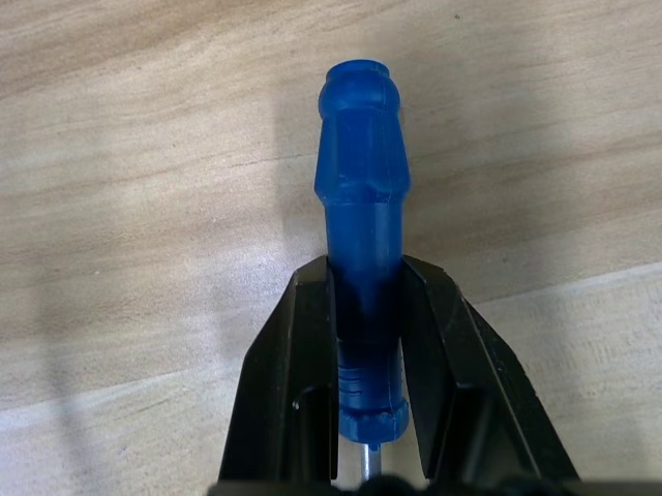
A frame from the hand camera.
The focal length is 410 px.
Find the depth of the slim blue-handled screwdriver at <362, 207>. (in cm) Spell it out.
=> nine centimetres
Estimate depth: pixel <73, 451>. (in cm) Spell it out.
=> twelve centimetres
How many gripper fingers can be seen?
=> two
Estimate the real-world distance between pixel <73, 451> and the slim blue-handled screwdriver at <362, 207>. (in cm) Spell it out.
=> eleven centimetres
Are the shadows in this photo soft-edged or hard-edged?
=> soft-edged
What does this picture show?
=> A tool with a blue handle and a thin metal shaft, apparently a screwdriver, is held between black gripper fingers above a light wood-grain surface.
